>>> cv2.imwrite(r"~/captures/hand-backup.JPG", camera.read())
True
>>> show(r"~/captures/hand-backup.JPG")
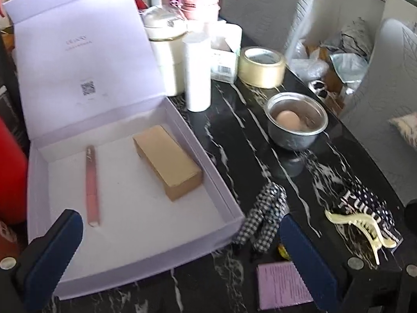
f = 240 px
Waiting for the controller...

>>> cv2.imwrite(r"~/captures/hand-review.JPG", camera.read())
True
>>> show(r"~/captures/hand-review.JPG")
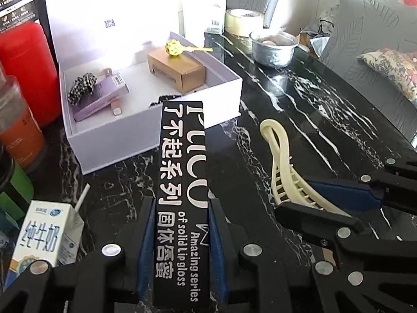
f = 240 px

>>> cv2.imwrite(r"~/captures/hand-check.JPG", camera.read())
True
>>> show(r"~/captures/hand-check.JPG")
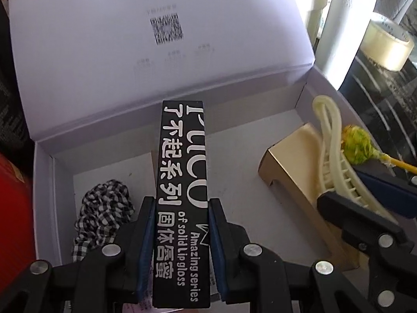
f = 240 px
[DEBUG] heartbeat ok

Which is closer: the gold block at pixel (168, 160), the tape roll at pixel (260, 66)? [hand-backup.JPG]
The gold block

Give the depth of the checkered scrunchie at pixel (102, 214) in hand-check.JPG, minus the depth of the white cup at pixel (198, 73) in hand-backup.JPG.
-23.5 cm

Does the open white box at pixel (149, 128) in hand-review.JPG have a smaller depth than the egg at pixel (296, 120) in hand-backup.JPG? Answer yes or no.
Yes

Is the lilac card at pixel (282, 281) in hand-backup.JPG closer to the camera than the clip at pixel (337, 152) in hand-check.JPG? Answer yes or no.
No

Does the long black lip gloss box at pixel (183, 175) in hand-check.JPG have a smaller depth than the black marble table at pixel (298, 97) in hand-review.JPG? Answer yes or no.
Yes

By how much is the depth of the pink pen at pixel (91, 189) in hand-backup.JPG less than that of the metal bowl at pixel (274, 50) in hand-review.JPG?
7.9 cm

